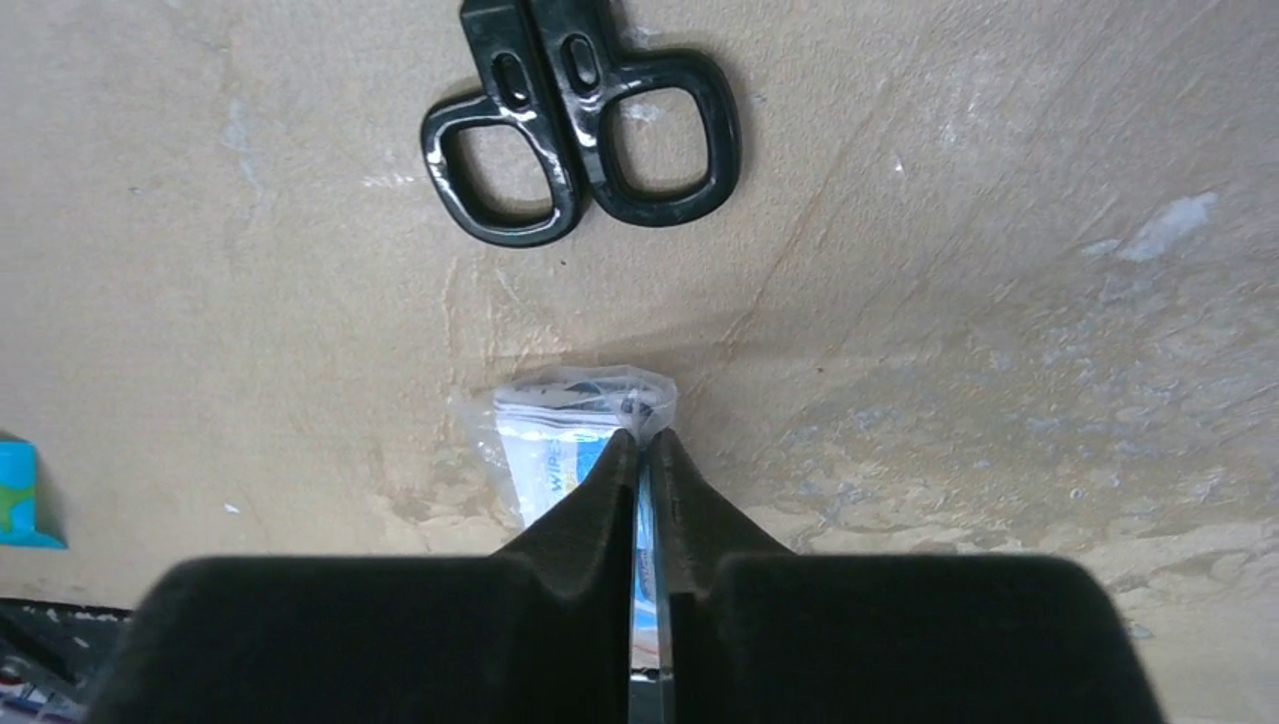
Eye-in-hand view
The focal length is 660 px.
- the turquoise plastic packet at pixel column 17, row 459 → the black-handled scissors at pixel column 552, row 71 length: 10.5 inches
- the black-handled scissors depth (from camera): 4.6 inches
